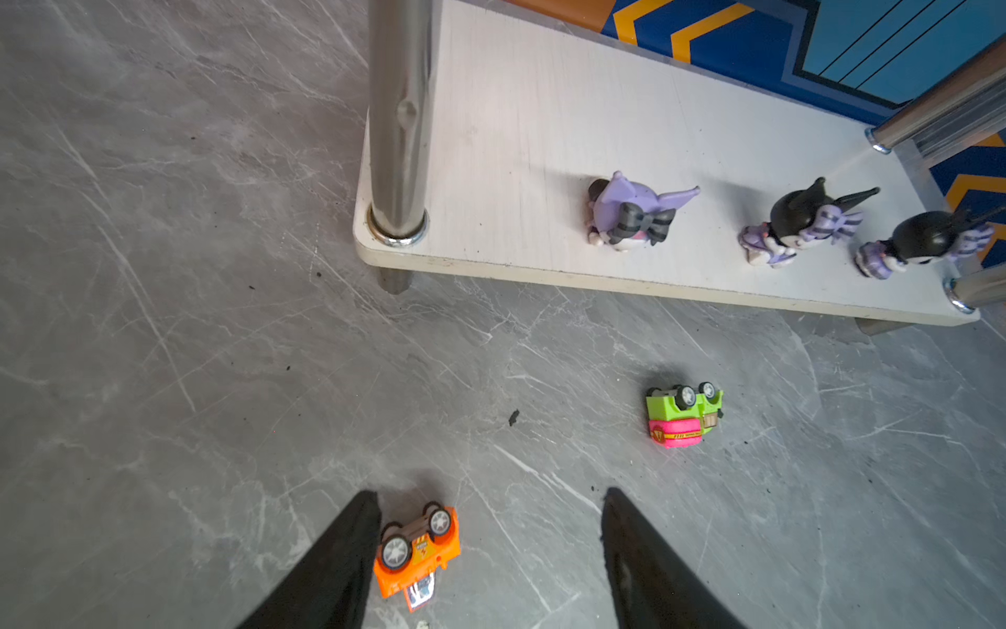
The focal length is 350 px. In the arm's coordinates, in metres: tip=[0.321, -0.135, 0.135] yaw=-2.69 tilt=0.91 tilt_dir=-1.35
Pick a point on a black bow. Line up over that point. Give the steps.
Black bow: pixel (637, 221)
Spot straight below the gripper: (427, 491)
Error right in the picture ≈ 0.081 m
Error up in the picture ≈ 0.115 m
Picture right, in the arm's axes = (cos(yaw), sin(yaw)) = (cos(-2.69), sin(-2.69)) = (-0.900, -0.436)
Picture up, in the arm's axes = (-sin(yaw), cos(yaw)) = (0.436, -0.900)
Move = error right · picture right + error up · picture up = 0.081 · (-0.900, -0.436) + 0.115 · (0.436, -0.900) = (-0.023, -0.139) m
Target = tip + move = (0.321, -0.135) + (-0.023, -0.139) = (0.298, -0.274) m
Length of the move = √((-0.023)² + (-0.139)²) = 0.141 m
Lined up before the move (within 0.02 m)? 0.141 ≥ 0.02, so no
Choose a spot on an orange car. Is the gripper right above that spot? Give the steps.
Orange car: pixel (417, 546)
Spot straight below the gripper: (427, 491)
Error right in the picture ≈ -0.007 m
Error up in the picture ≈ -0.021 m
Picture right, in the arm's axes = (cos(yaw), sin(yaw)) = (cos(-2.69), sin(-2.69)) = (-0.900, -0.436)
Picture up, in the arm's axes = (-sin(yaw), cos(yaw)) = (0.436, -0.900)
Move = error right · picture right + error up · picture up = -0.007 · (-0.900, -0.436) + (-0.021) · (0.436, -0.900) = (-0.003, 0.022) m
Target = tip + move = (0.321, -0.135) + (-0.003, 0.022) = (0.318, -0.113) m
Length of the move = √((-0.003)² + 0.022²) = 0.022 m
Lined up (within 0.02 m)? 0.022 ≥ 0.02, so no
